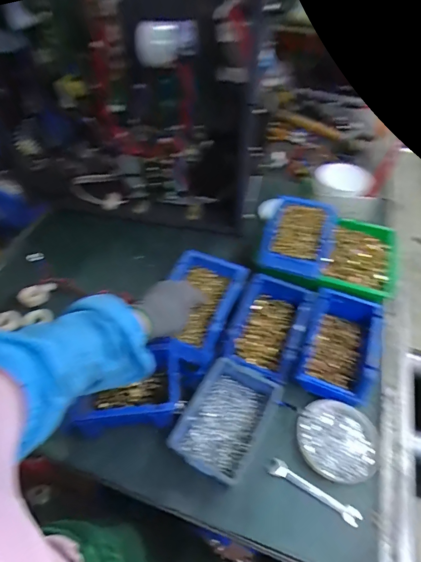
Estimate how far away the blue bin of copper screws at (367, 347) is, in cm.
57.5
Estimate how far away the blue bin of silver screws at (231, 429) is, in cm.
50.7
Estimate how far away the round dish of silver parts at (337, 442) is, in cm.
50.5
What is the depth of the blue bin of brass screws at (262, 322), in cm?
58.0
